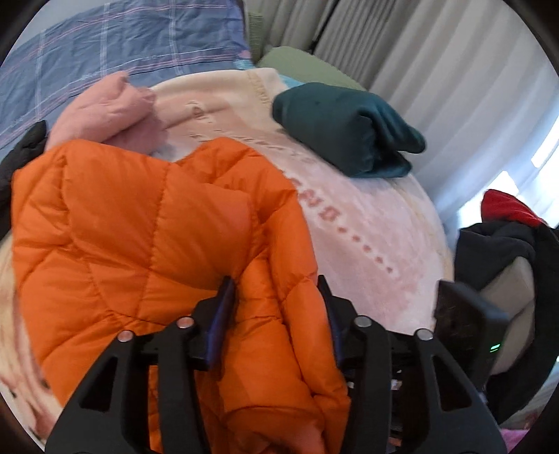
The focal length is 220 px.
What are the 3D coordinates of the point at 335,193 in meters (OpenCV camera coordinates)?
(0.082, -0.046, 0.301)

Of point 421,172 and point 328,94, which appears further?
point 421,172

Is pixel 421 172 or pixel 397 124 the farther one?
pixel 421 172

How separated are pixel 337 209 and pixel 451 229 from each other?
81.3cm

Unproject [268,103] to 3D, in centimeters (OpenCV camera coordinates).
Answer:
(-3.2, -35.8, 55.7)

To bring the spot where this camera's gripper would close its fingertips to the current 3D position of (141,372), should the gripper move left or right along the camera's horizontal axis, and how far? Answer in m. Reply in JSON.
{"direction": "left", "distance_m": 0.048}

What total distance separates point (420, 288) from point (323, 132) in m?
0.296

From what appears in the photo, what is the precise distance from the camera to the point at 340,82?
716 millimetres

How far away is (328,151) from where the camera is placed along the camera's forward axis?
0.347 meters

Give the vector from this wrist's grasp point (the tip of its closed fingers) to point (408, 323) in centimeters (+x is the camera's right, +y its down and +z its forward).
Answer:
(16.9, 9.2, 9.1)

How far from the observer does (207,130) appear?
0.412 metres

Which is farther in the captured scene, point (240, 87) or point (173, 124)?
point (240, 87)

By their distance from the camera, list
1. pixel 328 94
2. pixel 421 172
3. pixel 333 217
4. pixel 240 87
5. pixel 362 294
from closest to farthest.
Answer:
pixel 362 294 < pixel 333 217 < pixel 328 94 < pixel 240 87 < pixel 421 172

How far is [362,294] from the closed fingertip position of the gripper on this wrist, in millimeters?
128

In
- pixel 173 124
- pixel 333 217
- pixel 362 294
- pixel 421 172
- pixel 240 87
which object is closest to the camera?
pixel 362 294

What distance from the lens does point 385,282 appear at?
234 millimetres

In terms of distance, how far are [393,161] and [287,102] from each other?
25.1cm

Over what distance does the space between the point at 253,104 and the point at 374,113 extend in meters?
0.393

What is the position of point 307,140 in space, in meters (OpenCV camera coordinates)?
(0.055, -0.164, 0.393)

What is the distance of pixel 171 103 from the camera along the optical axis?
16.43 inches

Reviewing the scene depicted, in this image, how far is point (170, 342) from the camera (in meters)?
0.060

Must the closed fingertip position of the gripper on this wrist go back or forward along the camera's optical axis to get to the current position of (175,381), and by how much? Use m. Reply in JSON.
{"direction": "back", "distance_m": 0.086}

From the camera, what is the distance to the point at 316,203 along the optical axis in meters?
0.281

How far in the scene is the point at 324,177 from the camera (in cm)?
31.7

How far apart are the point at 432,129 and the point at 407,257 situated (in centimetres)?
74.6

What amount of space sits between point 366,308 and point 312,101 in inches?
13.63

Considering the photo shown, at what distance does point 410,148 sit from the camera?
0.328 meters
